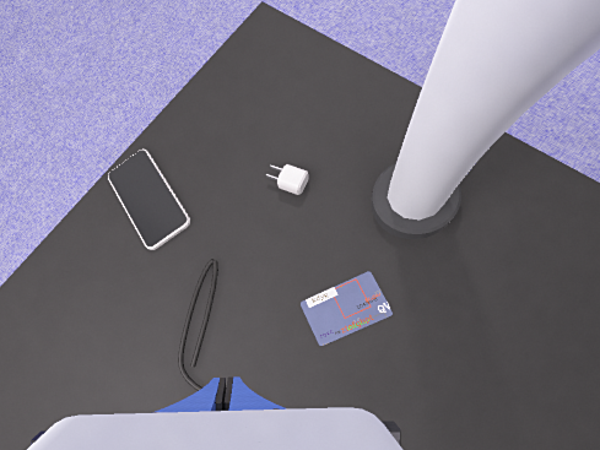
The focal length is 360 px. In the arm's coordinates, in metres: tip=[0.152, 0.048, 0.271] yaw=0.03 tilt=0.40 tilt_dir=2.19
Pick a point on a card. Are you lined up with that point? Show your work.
Card: pixel (346, 308)
Where the gripper would land: (294, 372)
Error right in the picture ≈ 0.061 m
Error up in the picture ≈ 0.067 m
Picture right, in the arm's axes = (cos(yaw), sin(yaw)) = (cos(0.03), sin(0.03)) = (1.000, 0.030)
Picture up, in the arm's axes = (-sin(yaw), cos(yaw)) = (-0.030, 1.000)
Move = error right × picture right + error up × picture up = 0.061 × (1.000, 0.030) + 0.067 × (-0.030, 1.000) = (0.059, 0.069) m
Target = tip + move = (0.152, 0.048) + (0.059, 0.069) = (0.211, 0.117) m
Distance to move = √(0.059² + 0.069²) = 0.091 m
Lined up (within 0.02 m)? 0.091 ≥ 0.02, so no
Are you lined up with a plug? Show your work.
Plug: pixel (291, 179)
Where the gripper would land: (294, 372)
Error right in the picture ≈ 0.011 m
Error up in the picture ≈ 0.221 m
Picture right, in the arm's axes = (cos(yaw), sin(yaw)) = (cos(0.03), sin(0.03)) = (1.000, 0.030)
Picture up, in the arm's axes = (-sin(yaw), cos(yaw)) = (-0.030, 1.000)
Move = error right × picture right + error up × picture up = 0.011 × (1.000, 0.030) + 0.221 × (-0.030, 1.000) = (0.004, 0.221) m
Target = tip + move = (0.152, 0.048) + (0.004, 0.221) = (0.156, 0.269) m
Distance to move = √(0.004² + 0.221²) = 0.221 m
Lined up (within 0.02 m)? 0.221 ≥ 0.02, so no
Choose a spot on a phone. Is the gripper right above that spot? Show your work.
Phone: pixel (149, 200)
Where the gripper would land: (294, 372)
Error right in the picture ≈ -0.180 m
Error up in the picture ≈ 0.227 m
Picture right, in the arm's axes = (cos(yaw), sin(yaw)) = (cos(0.03), sin(0.03)) = (1.000, 0.030)
Picture up, in the arm's axes = (-sin(yaw), cos(yaw)) = (-0.030, 1.000)
Move = error right × picture right + error up × picture up = -0.180 × (1.000, 0.030) + 0.227 × (-0.030, 1.000) = (-0.187, 0.222) m
Target = tip + move = (0.152, 0.048) + (-0.187, 0.222) = (-0.035, 0.270) m
Distance to move = √((-0.187)² + 0.222²) = 0.290 m
Lined up (within 0.02 m)? 0.290 ≥ 0.02, so no
